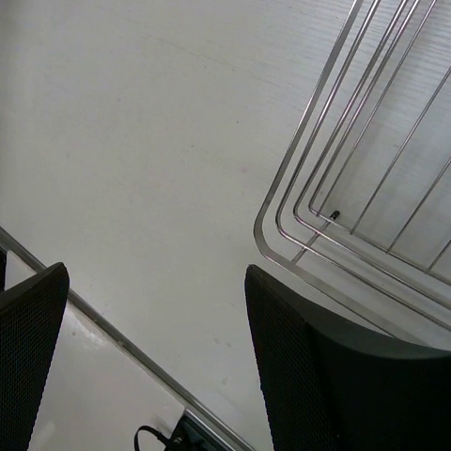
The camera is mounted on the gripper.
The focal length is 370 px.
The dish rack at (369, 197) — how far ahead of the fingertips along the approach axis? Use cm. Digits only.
13.7

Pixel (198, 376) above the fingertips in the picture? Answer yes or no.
no

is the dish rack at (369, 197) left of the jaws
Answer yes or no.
no

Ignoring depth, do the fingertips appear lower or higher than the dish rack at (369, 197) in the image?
lower

